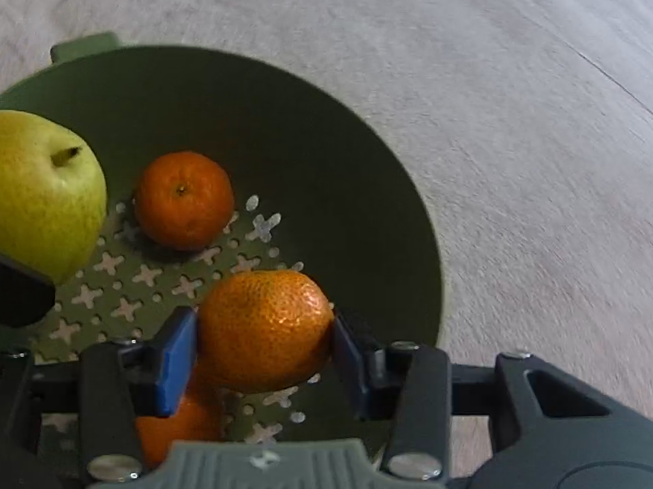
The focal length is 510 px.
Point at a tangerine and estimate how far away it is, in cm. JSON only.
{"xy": [184, 200], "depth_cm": 22.8}
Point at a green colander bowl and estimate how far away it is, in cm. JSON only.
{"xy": [328, 203], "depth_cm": 23.3}
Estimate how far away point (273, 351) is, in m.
0.134
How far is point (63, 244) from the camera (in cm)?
13.5
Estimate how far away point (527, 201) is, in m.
0.310
